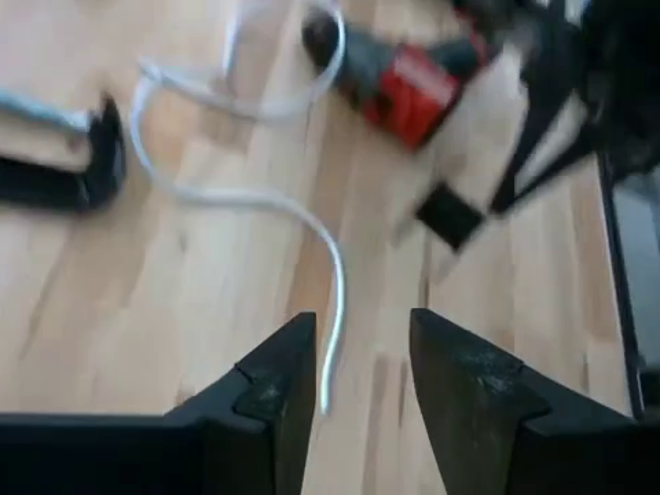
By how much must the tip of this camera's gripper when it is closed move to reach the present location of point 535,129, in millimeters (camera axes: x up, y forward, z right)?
(79, 114, 95)

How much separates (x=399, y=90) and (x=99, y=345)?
298 mm

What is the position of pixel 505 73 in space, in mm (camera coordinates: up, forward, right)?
(212, 546, 213)

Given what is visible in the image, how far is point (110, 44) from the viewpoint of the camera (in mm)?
339

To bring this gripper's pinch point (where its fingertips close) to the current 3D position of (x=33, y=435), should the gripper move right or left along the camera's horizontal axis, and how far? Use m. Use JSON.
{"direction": "left", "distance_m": 0.030}

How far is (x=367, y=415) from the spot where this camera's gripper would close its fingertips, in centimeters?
22.8

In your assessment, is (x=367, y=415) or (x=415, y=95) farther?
(x=415, y=95)

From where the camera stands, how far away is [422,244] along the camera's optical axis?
0.392m

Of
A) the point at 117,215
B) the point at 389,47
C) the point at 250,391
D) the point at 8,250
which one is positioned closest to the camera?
the point at 250,391

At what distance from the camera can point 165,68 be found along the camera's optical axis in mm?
352

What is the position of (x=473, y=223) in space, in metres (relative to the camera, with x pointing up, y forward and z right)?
(0.013, 0.242, 0.077)

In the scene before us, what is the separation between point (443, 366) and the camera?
8.0 centimetres

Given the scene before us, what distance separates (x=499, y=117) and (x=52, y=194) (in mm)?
450

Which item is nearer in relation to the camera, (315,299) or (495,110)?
(315,299)

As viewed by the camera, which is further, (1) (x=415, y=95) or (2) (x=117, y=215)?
(1) (x=415, y=95)

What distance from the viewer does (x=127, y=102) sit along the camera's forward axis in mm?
327

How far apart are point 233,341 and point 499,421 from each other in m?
0.252

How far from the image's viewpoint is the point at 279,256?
1.087 ft

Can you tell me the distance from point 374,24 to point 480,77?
0.462ft

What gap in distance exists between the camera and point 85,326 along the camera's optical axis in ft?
0.860

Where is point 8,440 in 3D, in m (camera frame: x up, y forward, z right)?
(-0.015, 0.033, -0.025)

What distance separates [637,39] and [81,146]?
0.322 meters

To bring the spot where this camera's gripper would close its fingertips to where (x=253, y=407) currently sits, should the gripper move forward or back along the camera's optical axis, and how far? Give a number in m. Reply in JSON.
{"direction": "back", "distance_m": 0.050}

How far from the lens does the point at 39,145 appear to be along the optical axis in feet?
0.946

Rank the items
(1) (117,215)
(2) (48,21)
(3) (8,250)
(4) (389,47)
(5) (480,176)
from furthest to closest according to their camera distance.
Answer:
(5) (480,176) → (4) (389,47) → (2) (48,21) → (1) (117,215) → (3) (8,250)

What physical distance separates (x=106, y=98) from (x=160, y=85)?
0.057m

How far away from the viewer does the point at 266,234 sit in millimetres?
333
